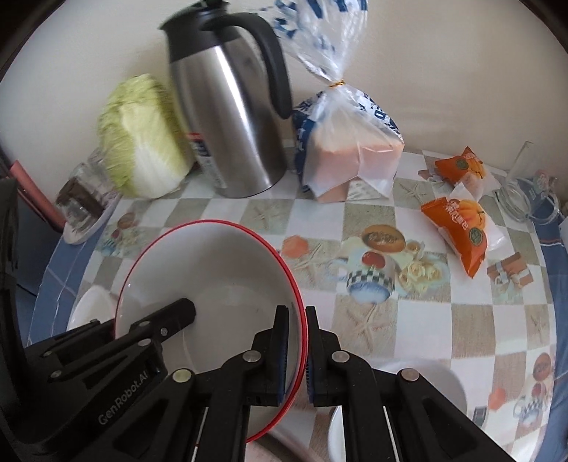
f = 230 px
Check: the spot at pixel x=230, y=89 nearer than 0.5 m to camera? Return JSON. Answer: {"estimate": true}
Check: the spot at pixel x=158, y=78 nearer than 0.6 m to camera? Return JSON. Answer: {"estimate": true}
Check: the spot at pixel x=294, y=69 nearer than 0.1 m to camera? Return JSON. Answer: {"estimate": false}
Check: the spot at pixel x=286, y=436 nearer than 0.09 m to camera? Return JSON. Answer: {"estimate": false}
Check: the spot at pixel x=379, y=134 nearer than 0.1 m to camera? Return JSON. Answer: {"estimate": false}
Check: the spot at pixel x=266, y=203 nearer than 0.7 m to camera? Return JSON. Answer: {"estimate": true}
